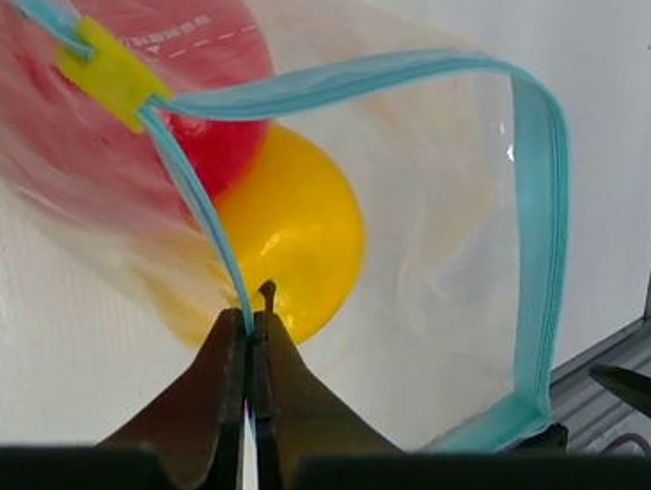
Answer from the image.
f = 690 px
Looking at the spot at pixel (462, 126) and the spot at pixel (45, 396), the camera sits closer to the spot at pixel (45, 396).
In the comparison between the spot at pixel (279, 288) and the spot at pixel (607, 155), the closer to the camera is the spot at pixel (279, 288).
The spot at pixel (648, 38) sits five hundred thirty millimetres from the camera.
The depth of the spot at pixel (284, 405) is ninety-one millimetres.
